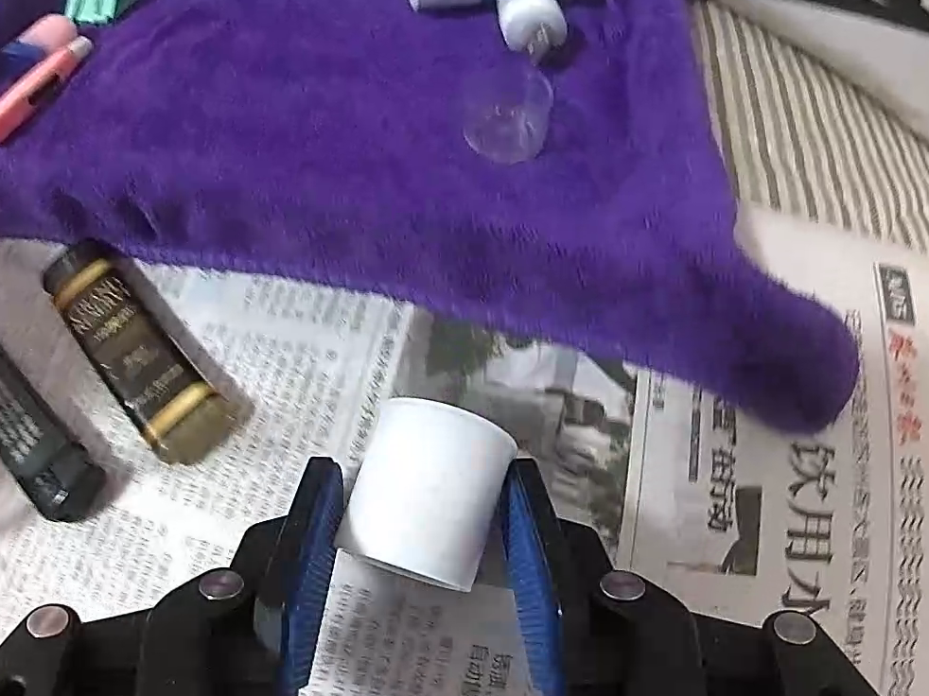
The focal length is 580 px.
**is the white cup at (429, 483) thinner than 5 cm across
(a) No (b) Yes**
b

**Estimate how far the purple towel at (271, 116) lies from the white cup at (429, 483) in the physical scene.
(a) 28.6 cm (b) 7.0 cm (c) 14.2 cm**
c

